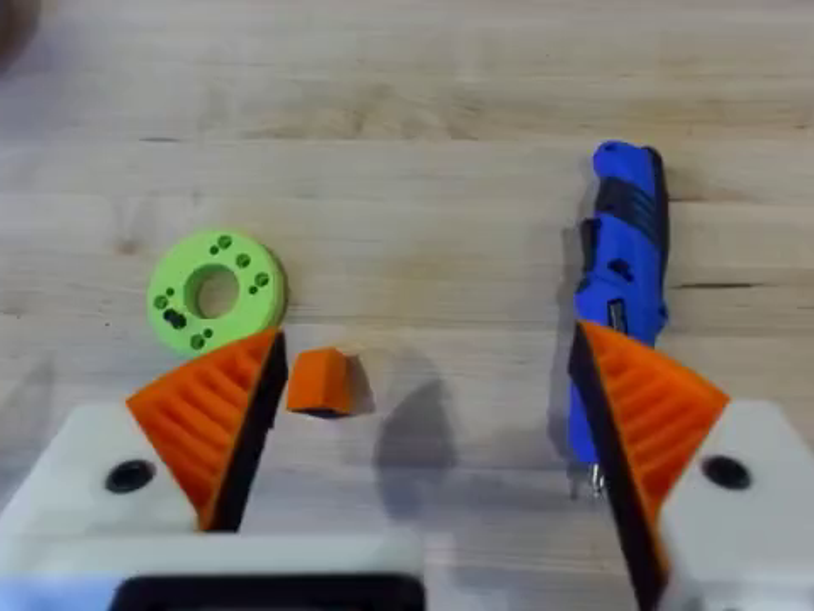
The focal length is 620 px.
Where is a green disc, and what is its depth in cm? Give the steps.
Location: (212, 253)
Endpoints: (148, 313), (277, 263)
Size in the image = sqrt((277 - 148)^2 + (313 - 263)^2) = 138 px
True size: about 9.2 cm
Depth = focal length * true size / size in the image = 620 * 9.2 / 138 = 41.3 cm
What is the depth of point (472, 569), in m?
0.379
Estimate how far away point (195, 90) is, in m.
0.471
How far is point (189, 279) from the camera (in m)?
0.416
